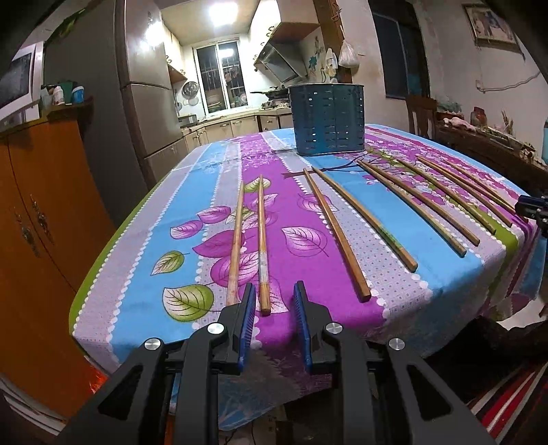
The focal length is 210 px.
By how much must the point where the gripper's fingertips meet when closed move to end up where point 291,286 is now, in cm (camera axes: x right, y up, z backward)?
(1.3, -0.1, -0.7)

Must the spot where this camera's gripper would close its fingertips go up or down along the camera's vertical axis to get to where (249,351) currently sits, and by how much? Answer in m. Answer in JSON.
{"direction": "down", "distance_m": 0.033}

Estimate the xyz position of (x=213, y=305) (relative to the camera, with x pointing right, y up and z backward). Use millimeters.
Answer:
(-40, -49, -132)

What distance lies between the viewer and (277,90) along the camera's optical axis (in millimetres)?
1964

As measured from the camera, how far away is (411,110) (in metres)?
1.423

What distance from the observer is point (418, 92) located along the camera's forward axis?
1.447 metres

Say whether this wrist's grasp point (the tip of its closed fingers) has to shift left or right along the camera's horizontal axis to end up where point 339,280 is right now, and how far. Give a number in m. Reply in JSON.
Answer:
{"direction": "right", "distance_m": 0.045}

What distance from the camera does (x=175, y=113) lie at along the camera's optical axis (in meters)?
1.063

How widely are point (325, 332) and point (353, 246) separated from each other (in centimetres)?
10.1

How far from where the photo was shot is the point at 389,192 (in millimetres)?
224

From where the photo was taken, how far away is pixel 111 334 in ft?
0.366

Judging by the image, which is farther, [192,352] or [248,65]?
[248,65]

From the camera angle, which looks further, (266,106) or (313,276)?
(266,106)

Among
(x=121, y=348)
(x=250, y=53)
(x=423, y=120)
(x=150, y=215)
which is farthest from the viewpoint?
(x=250, y=53)

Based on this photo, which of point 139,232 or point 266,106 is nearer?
point 139,232

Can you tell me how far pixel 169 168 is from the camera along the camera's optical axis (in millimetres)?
916

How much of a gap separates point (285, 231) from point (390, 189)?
0.151 meters

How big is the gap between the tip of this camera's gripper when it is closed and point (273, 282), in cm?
1.3

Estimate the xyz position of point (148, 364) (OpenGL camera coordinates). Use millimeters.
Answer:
(-41, -43, -50)

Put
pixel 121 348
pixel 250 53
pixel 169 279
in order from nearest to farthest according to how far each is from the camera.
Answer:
pixel 121 348
pixel 169 279
pixel 250 53

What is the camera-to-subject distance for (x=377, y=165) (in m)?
0.305

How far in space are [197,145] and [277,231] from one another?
2.076 m

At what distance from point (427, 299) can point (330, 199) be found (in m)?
0.152

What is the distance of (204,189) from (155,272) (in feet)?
0.594

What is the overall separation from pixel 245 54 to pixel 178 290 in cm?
390.2

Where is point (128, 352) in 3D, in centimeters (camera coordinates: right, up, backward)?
(-10.3, -8.5, -10.6)

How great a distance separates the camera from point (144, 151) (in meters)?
0.715
